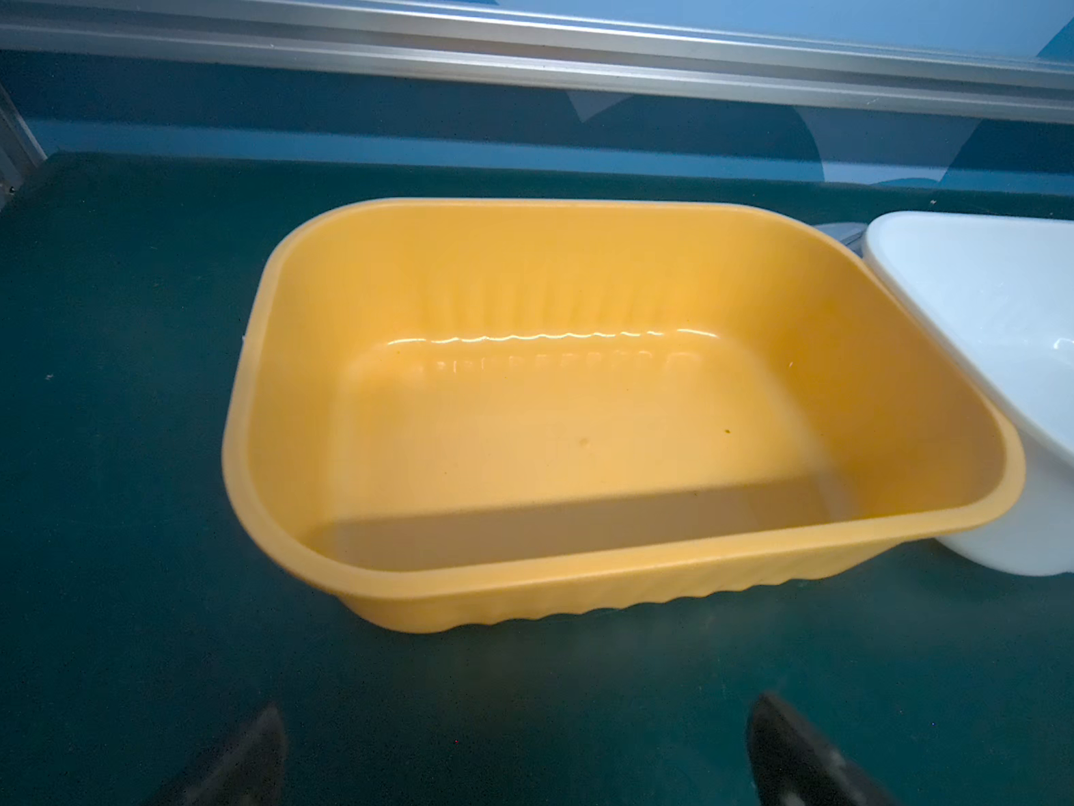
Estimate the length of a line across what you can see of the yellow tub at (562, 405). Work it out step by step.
Physical size ≈ 23.3 cm
Opposite edges: (224, 439), (936, 348)
Apparent size = √((936 − 224)² + (439 − 348)²) = 718 px
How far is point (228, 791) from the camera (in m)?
0.073
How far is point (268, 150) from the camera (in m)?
0.336
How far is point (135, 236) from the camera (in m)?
0.268
